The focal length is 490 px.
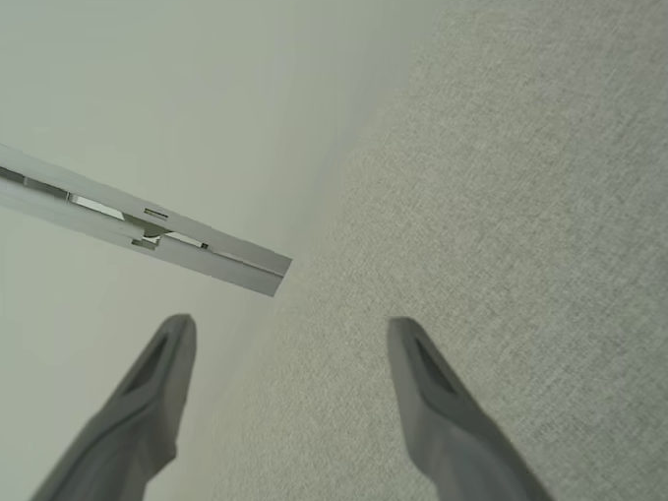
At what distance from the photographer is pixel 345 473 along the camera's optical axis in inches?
9.80

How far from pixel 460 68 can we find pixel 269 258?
531mm

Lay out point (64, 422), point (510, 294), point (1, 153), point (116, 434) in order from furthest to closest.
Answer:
point (64, 422), point (1, 153), point (510, 294), point (116, 434)

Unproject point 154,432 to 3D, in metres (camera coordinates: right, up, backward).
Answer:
(-0.030, -0.031, -0.077)

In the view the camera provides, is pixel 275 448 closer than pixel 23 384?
Yes

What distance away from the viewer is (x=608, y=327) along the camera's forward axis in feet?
0.551

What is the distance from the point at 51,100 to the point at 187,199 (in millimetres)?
222

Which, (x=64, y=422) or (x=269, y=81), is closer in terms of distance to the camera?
(x=269, y=81)

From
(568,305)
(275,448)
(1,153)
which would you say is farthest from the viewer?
(1,153)

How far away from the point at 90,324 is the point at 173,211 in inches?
9.64

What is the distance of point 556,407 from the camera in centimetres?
17.2

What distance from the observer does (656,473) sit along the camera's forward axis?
141mm

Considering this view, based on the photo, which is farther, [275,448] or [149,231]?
[149,231]

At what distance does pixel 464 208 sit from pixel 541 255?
0.059 meters

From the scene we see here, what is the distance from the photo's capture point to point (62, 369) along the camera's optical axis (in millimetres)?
775

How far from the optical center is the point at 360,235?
33.7 cm

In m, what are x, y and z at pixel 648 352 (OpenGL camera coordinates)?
(0.094, -0.031, -0.155)

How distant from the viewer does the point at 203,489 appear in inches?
16.82

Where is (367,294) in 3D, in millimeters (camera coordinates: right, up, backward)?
(20, -27, -299)

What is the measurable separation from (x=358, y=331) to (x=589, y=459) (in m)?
0.150

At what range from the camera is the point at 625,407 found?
0.505ft

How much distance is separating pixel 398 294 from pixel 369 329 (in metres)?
0.028

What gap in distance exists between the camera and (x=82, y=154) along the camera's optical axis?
0.659 m
